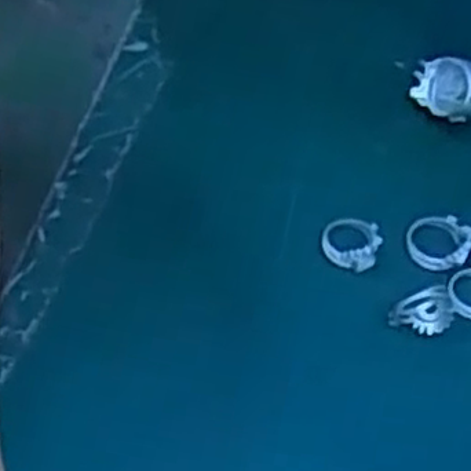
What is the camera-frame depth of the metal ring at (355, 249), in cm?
35.0
